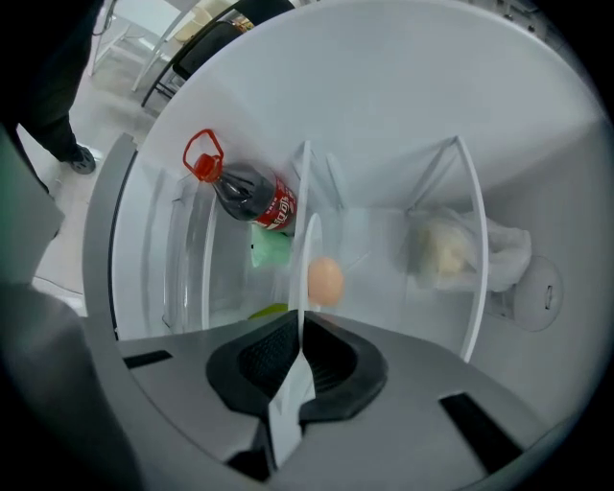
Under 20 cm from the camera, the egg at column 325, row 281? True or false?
true

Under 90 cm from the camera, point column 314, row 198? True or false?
true

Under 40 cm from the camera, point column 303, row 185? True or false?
true

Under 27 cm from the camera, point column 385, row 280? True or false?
false

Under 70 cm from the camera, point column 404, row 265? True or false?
true

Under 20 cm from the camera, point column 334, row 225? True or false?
false

